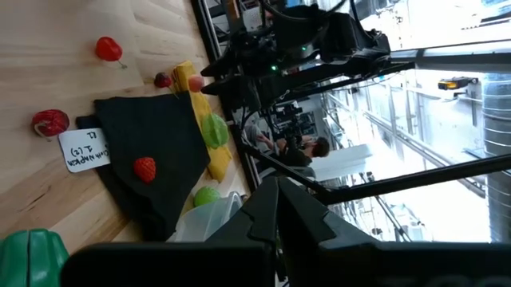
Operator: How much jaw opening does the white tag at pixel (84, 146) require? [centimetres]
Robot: 4 cm
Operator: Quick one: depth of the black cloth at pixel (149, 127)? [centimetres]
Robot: 33 cm
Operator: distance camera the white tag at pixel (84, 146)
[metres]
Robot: 0.23 m
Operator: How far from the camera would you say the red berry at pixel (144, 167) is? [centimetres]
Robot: 28 cm
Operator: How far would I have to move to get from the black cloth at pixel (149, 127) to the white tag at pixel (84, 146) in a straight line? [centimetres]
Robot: 11 cm
